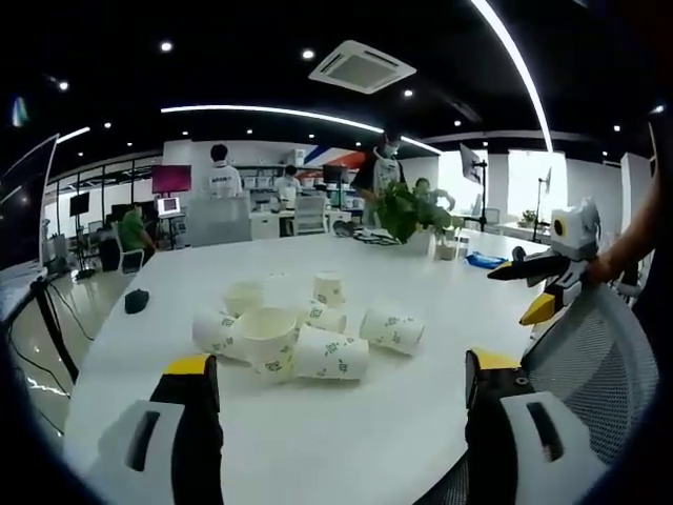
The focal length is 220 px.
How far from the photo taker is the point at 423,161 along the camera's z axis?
6359mm

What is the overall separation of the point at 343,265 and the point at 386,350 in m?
0.450

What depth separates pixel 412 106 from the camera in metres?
3.659

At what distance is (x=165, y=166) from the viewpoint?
2.075 m

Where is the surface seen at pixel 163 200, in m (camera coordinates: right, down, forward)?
(-2.379, -0.687, 2.205)

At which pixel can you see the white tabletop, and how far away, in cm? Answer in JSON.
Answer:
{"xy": [347, 421], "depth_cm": 19.1}

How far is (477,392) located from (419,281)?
1.875ft

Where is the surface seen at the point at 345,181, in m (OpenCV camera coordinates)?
(0.079, -1.506, 4.601)

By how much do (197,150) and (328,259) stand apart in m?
5.109

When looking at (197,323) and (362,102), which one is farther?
(362,102)

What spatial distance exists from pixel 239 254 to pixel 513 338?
0.968 metres

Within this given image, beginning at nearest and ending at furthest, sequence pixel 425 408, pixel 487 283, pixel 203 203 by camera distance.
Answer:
pixel 425 408 < pixel 487 283 < pixel 203 203

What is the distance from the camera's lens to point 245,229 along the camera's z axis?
5.140 ft

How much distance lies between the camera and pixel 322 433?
0.173 m

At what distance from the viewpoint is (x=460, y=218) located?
33.68 inches

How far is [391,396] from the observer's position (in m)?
0.226

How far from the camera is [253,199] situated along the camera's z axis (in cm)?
497.4

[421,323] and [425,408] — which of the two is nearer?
[425,408]
